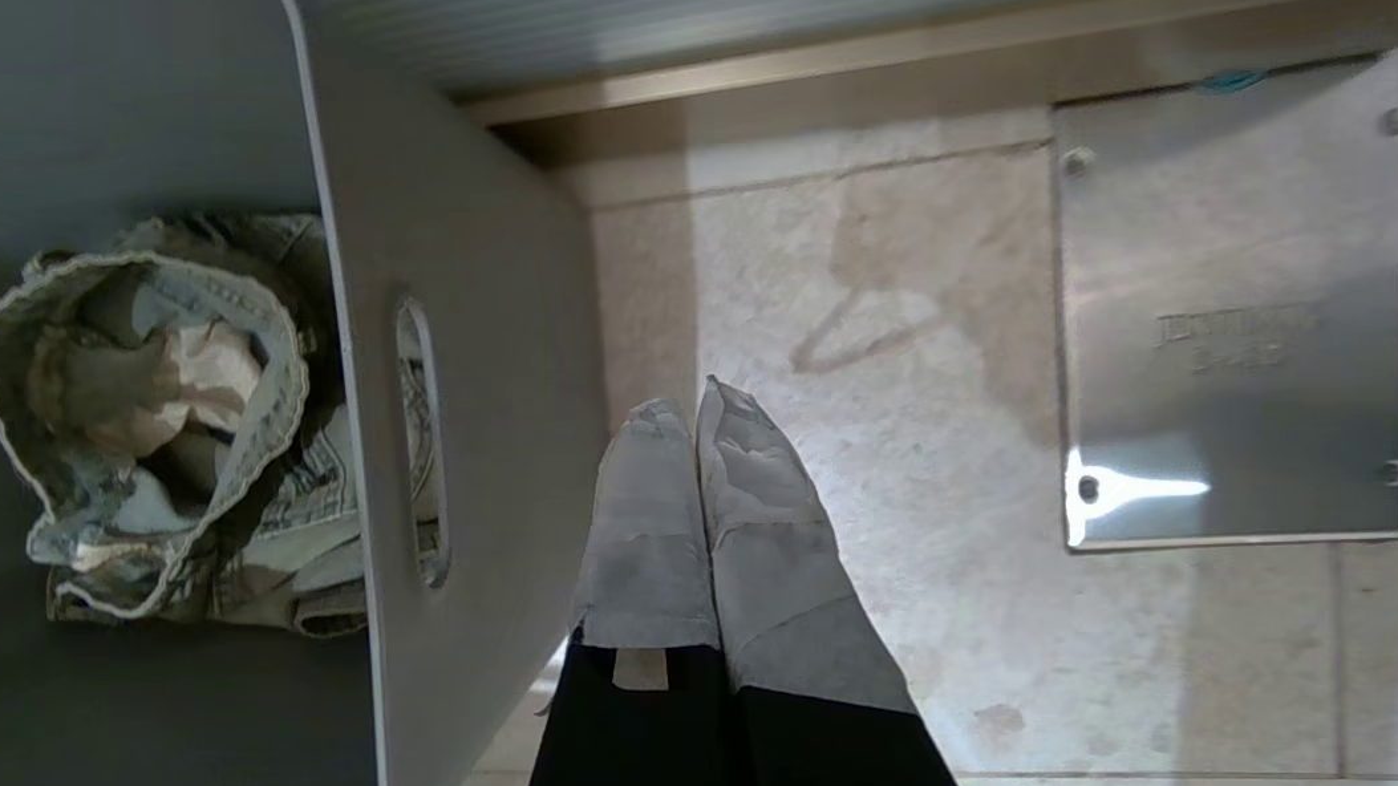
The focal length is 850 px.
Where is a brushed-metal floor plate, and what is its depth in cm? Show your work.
Position in the image: (1236, 307)
Edges: (1232, 92), (1249, 542)
Apparent size = √((1249 − 1232)² + (542 − 92)²) = 450 px
True size ≈ 22.5 cm
Depth = focal length × true size / apparent size = 850 × 22.5 / 450 = 42.5 cm
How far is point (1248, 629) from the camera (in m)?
0.440
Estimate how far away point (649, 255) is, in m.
0.489
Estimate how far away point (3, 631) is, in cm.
47.5
